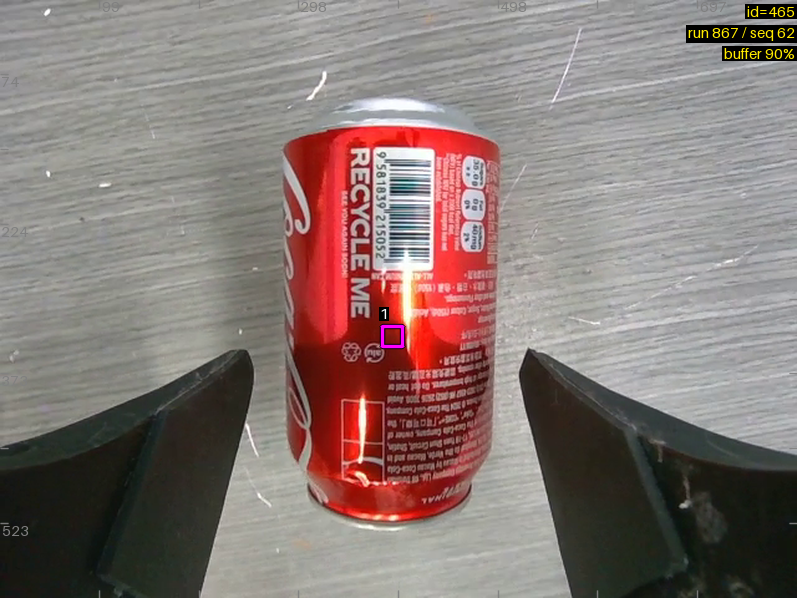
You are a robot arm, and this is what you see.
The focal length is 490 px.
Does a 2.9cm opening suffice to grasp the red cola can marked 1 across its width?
no

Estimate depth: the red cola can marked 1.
Estimated at 11.8cm.

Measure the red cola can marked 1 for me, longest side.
That's around 10.6cm.

